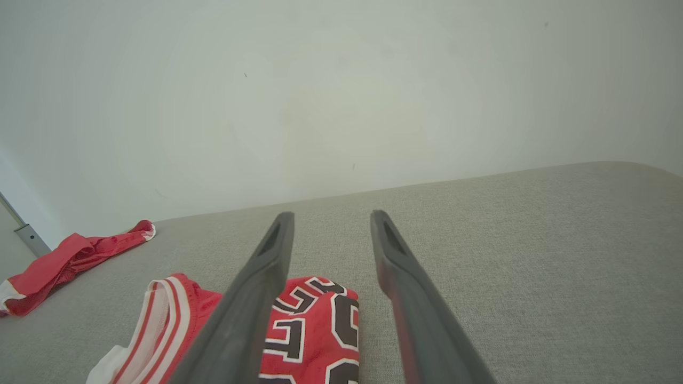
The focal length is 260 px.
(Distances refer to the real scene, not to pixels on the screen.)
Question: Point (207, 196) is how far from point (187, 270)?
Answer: The Euclidean distance from point (187, 270) to point (207, 196) measures 42.6 centimeters.

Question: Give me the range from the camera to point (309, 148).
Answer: Point (309, 148) has a depth from the camera of 60.0 centimeters.

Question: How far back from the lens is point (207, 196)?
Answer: The range from the camera to point (207, 196) is 71.2 centimeters.

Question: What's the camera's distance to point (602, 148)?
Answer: Point (602, 148) is at a depth of 49.2 centimeters.

